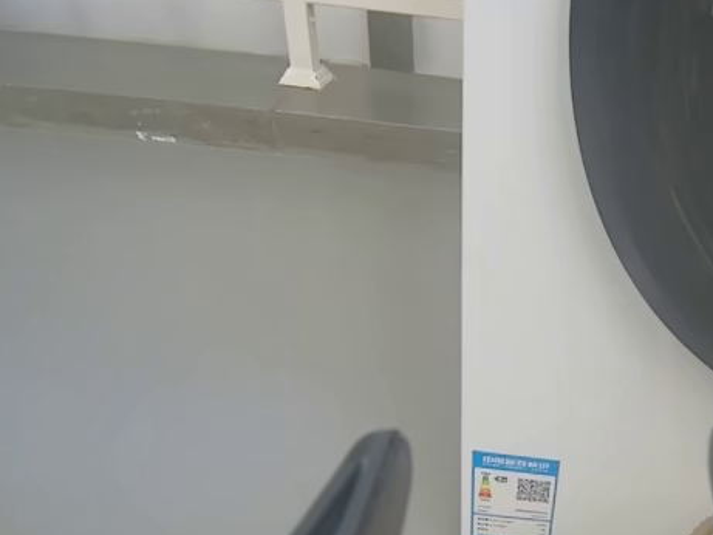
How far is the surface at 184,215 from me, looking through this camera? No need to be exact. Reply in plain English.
It's roughly 1120 mm from the lens.
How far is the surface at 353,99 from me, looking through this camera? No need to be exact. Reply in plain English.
It's roughly 1205 mm from the lens.
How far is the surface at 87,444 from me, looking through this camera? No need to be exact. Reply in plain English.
It's roughly 763 mm from the lens.
